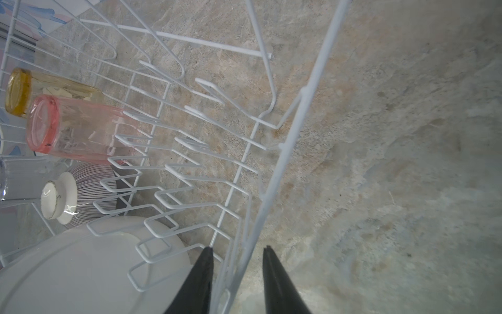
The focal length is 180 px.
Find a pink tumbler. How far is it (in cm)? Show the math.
Pixel: (72, 128)
Edges: (76, 159), (86, 101)
Apparent size = √((86 − 76)² + (159 − 101)²) = 59 px
True size ≈ 6.5 cm
Distance from the camera = focal length × true size ÷ apparent size = 180 × 6.5 ÷ 59 = 19.8 cm
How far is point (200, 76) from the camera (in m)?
0.253
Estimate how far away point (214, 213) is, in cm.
22.9
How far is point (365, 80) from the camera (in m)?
0.168
